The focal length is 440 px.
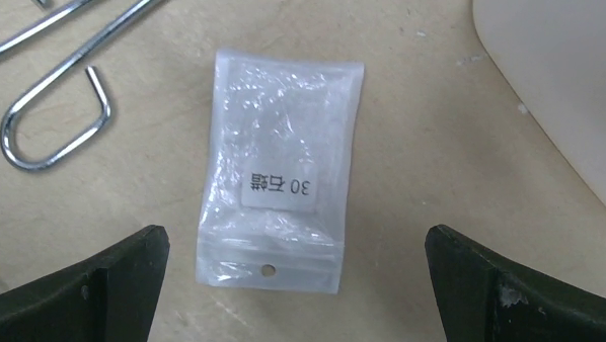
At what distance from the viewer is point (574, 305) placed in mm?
80

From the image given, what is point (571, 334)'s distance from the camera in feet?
0.229

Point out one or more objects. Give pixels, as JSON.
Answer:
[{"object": "small clear packet", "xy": [284, 162]}]

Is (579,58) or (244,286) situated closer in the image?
(579,58)

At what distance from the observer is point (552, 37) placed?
0.150 m

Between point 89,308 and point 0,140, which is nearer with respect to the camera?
point 89,308

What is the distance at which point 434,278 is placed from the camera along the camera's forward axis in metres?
0.142

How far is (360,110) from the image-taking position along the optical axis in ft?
0.594

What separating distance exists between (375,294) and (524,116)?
0.319 ft

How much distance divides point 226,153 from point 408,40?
0.088m

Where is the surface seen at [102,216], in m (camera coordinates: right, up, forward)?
(-0.081, -0.018, 0.176)

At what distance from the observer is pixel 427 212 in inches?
7.17

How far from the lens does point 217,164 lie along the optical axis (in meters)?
0.177

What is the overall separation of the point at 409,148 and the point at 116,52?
0.125 m

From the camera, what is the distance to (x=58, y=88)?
0.575 feet

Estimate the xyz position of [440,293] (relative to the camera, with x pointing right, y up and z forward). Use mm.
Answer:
(43, -39, 135)

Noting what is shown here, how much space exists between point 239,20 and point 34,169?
0.101 m

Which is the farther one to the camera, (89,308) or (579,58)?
(579,58)
